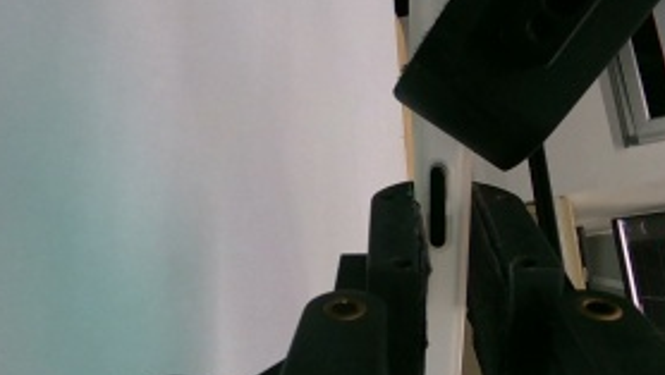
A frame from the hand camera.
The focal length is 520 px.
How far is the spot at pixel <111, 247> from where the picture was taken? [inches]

Looks like 7.3 inches.

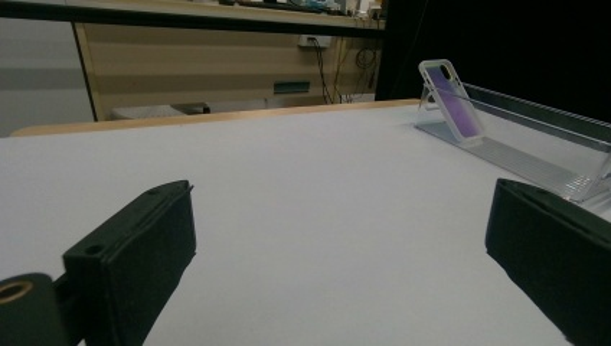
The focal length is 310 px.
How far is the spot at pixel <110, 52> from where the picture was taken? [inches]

Looks like 47.3 inches.

